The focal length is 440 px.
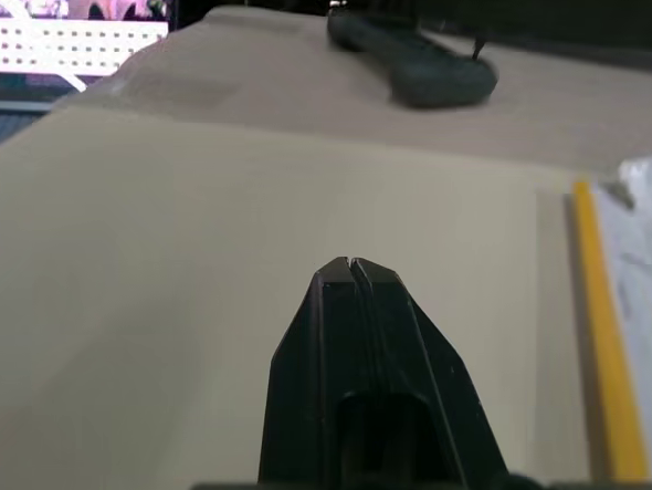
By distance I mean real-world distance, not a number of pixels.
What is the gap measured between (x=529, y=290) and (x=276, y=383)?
151 millimetres

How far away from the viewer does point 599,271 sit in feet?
0.629

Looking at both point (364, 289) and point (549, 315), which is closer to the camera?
point (364, 289)

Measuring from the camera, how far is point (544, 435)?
5.22 inches

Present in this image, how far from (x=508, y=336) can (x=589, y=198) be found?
0.122m

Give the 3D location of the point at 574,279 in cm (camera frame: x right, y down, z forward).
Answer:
(10.8, 1.5, 19.0)

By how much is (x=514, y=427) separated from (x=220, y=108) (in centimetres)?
27.0

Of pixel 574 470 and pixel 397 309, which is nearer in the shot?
pixel 397 309

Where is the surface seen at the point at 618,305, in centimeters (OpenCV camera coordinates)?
(11.9, 2.5, 17.7)

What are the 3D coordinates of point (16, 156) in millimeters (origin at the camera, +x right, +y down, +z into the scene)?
(-177, -51, 241)

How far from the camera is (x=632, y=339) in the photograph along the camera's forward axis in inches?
6.46

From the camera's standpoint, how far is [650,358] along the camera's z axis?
0.158 m

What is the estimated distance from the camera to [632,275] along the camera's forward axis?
19.3 cm

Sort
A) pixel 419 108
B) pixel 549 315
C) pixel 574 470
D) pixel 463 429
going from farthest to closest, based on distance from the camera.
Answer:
pixel 419 108
pixel 549 315
pixel 574 470
pixel 463 429

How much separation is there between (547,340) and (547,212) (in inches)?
3.57

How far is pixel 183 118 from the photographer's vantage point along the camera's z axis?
0.295 m

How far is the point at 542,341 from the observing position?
0.161m

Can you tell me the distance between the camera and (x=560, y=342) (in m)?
0.162

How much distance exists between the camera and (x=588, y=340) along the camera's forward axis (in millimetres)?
165

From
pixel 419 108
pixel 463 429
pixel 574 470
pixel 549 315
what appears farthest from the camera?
pixel 419 108

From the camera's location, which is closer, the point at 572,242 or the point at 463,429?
the point at 463,429

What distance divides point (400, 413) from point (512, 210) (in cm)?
19.3

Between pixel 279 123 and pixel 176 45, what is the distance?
0.223m
